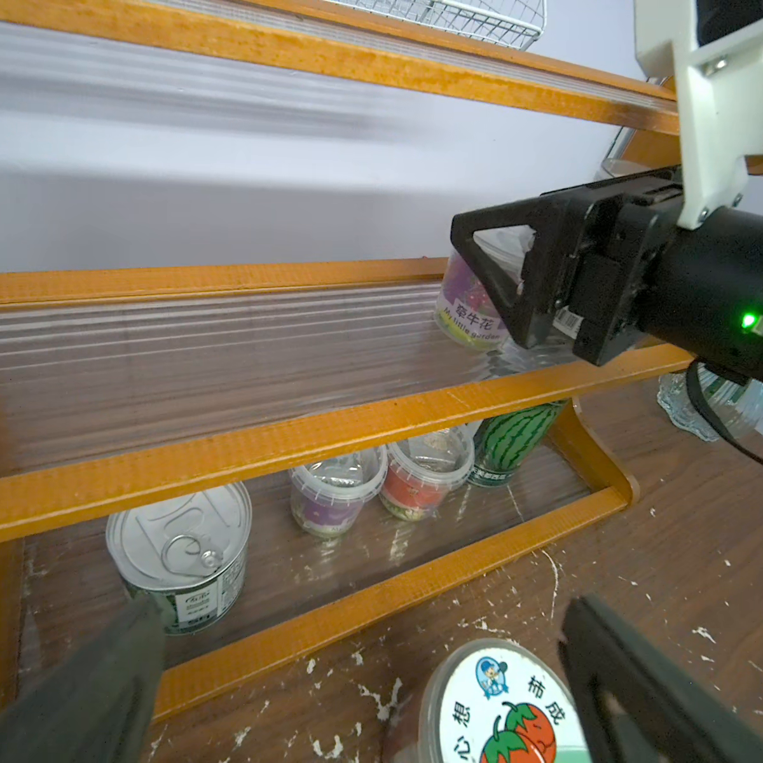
depth of the watermelon can seen at (512, 433)
A) 34 cm B) 156 cm C) 56 cm D) 93 cm

A) 34 cm

How much distance separates the camera from the white-lidded tin seen at (177, 544)?
A) 51 cm B) 111 cm C) 23 cm D) 241 cm

C) 23 cm

The white-lidded tin seen at (177, 544) — left of the gripper or not?
A) Yes B) No

A) Yes

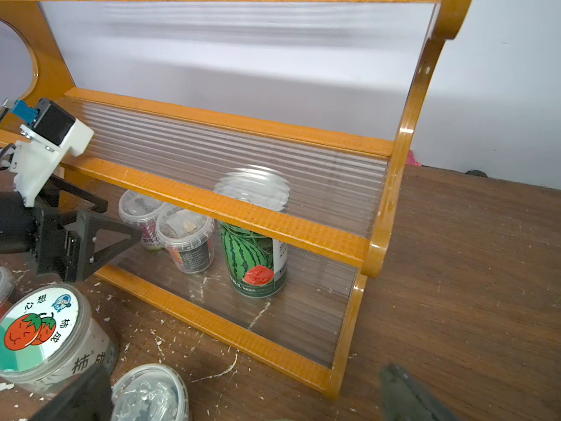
depth of the watermelon-print can seen at (255, 253)
A) 13 cm B) 19 cm C) 42 cm D) 29 cm

D) 29 cm

The watermelon-print can seen at (255, 253) — left of the gripper or not?
A) Yes B) No

B) No

